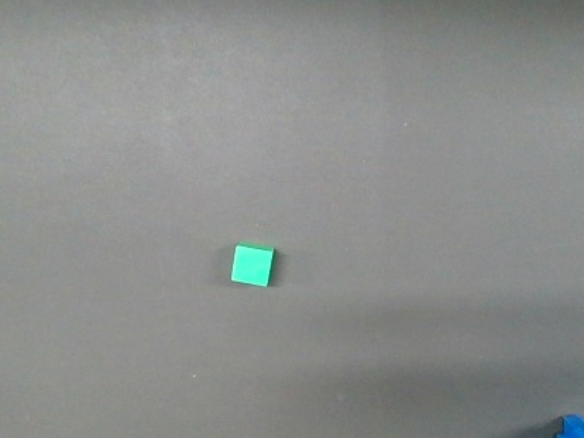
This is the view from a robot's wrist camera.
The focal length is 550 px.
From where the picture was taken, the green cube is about 557 mm away.
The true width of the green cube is 40 mm.
